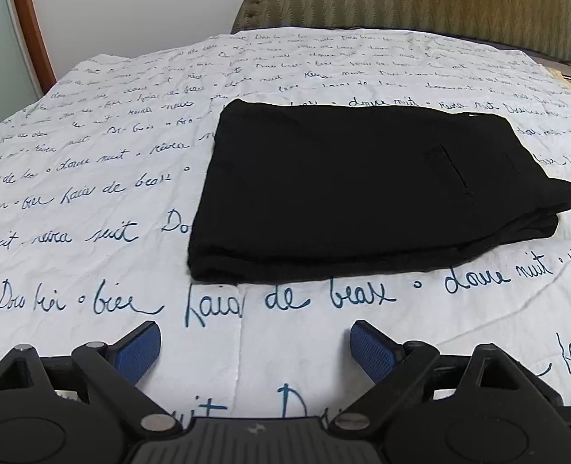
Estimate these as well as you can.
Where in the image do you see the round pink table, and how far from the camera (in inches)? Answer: I don't see any round pink table in this image.
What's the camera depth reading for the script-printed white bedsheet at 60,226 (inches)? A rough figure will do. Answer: 9 inches
